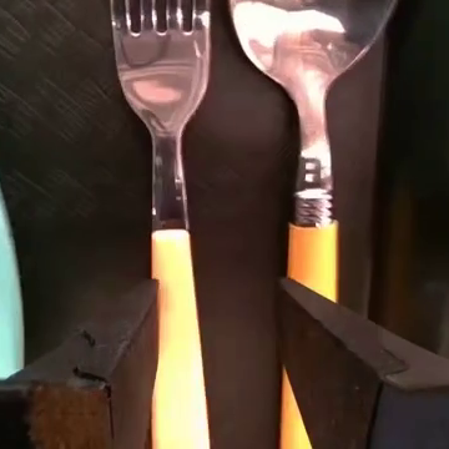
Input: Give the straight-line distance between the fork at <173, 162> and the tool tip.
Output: about 1.5 inches
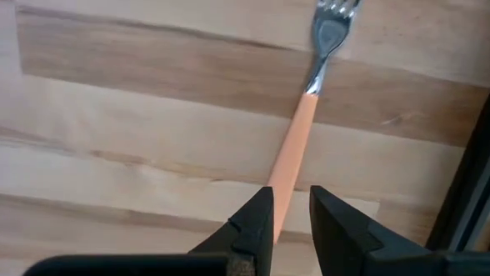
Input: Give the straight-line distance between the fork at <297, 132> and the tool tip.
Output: about 3.5 inches
